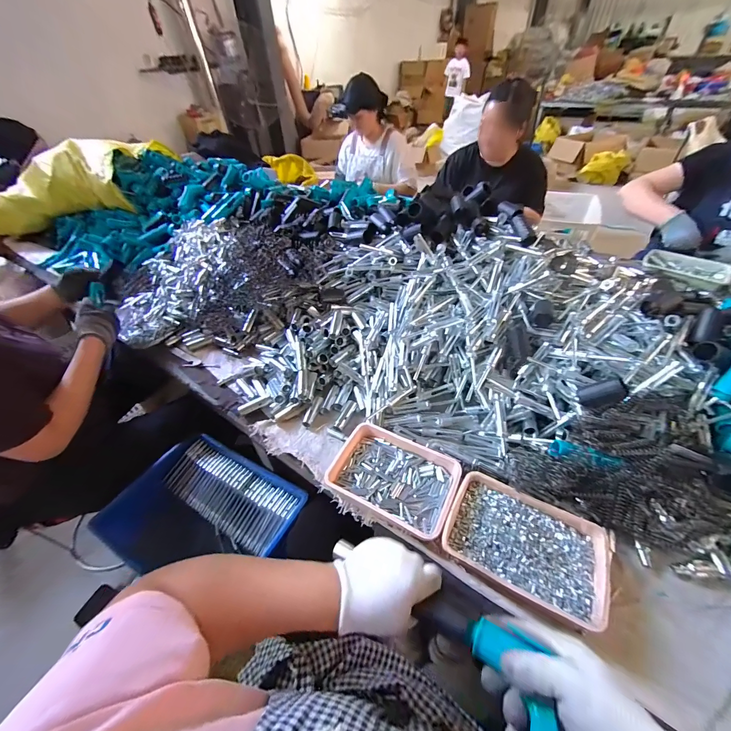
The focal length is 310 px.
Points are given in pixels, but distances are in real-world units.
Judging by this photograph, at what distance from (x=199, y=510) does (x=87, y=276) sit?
63.6cm

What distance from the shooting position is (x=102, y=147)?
123.2 cm

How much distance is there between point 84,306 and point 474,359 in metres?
0.897

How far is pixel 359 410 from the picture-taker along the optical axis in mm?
659

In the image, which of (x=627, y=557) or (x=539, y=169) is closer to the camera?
(x=627, y=557)

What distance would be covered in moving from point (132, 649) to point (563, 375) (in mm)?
643

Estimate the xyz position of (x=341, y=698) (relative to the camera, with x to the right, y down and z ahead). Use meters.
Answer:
(-0.022, 0.302, 0.284)

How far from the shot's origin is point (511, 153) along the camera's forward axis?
55.97 inches

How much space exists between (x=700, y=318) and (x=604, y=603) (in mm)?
488

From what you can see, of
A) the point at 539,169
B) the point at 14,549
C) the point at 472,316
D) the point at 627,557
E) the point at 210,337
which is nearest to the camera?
the point at 627,557

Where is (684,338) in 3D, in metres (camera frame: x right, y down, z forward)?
(0.551, -0.046, 0.541)

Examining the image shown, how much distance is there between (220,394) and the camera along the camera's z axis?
71.8 cm

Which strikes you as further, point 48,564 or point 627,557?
point 48,564

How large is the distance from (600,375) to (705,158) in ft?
4.132

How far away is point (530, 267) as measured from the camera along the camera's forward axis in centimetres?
66.0

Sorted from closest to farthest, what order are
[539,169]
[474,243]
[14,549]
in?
[474,243]
[14,549]
[539,169]

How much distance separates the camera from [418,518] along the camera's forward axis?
1.622 feet

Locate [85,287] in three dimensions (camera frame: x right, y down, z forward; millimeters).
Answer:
(-700, -195, 783)

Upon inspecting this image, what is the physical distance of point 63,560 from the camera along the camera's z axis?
3.470 ft

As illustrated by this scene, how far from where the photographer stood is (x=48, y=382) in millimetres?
764

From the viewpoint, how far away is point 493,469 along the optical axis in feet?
1.783

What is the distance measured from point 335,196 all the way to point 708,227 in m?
1.332

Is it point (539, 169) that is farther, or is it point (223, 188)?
point (539, 169)
